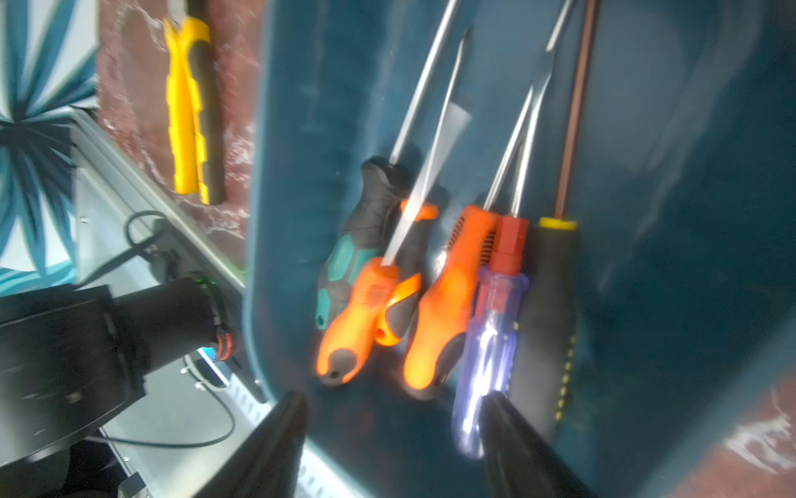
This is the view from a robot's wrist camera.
How far should you strafe to line up with the orange handle @ <346, 343>, in centimetres?
left by 2.4

How far must the end effector move forward until its tips are level with the orange handle @ <346, 343>, in centimetres? Number only.
4.7

